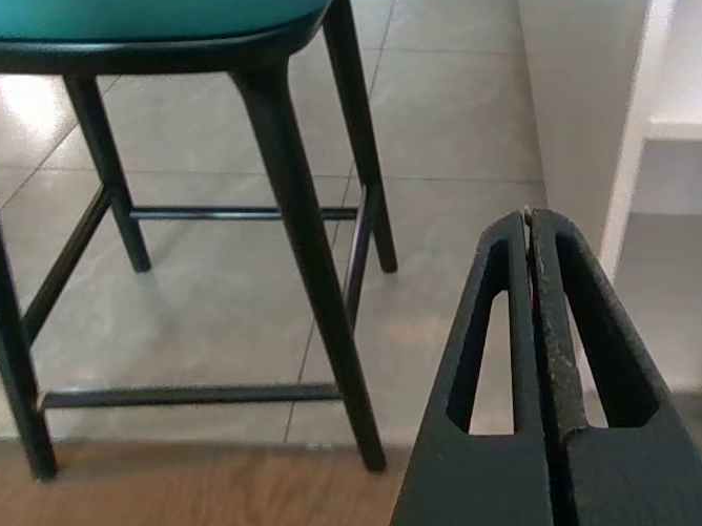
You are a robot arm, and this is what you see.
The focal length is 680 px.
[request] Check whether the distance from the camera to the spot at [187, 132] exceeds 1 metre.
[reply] Yes.
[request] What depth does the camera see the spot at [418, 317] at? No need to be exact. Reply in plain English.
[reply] The depth of the spot at [418, 317] is 1.04 metres.
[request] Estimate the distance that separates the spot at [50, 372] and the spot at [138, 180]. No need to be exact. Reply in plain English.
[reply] The Euclidean distance from the spot at [50, 372] to the spot at [138, 180] measures 0.48 metres.
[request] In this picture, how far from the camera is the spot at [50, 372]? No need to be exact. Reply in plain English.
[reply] The spot at [50, 372] appears at a camera distance of 1.03 metres.
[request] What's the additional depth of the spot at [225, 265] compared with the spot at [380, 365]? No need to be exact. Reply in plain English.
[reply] The spot at [225, 265] is more remote from the camera than the spot at [380, 365] by 0.20 metres.
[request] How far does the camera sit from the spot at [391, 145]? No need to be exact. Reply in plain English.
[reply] The estimated depth of the spot at [391, 145] from the camera is 1.43 metres.
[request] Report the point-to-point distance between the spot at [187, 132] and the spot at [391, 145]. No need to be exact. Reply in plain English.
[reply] Straight-line distance, the spot at [187, 132] to the spot at [391, 145]: 0.44 metres.
